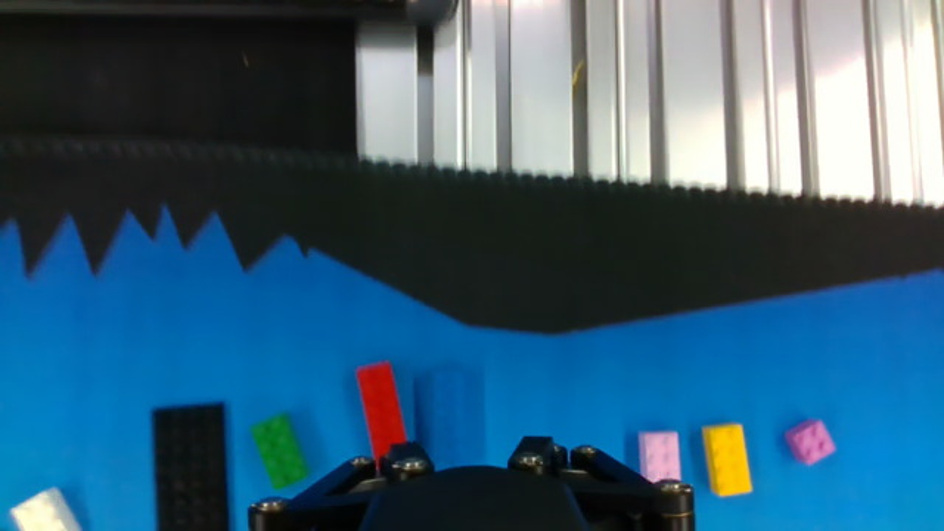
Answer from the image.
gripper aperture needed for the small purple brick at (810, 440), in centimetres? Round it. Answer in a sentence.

It measures about 2 cm.

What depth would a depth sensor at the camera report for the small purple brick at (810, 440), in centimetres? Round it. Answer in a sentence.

I'd say 33 cm.

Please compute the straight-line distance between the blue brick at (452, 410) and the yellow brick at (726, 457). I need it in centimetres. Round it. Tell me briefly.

Approximately 14 cm.

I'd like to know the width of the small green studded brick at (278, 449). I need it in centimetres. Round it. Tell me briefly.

Approximately 2 cm.

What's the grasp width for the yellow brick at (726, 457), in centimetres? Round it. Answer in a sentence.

My estimate is 2 cm.

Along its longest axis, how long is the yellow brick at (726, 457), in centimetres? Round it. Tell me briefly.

Approximately 3 cm.

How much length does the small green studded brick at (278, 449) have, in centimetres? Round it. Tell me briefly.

Estimated 3 cm.

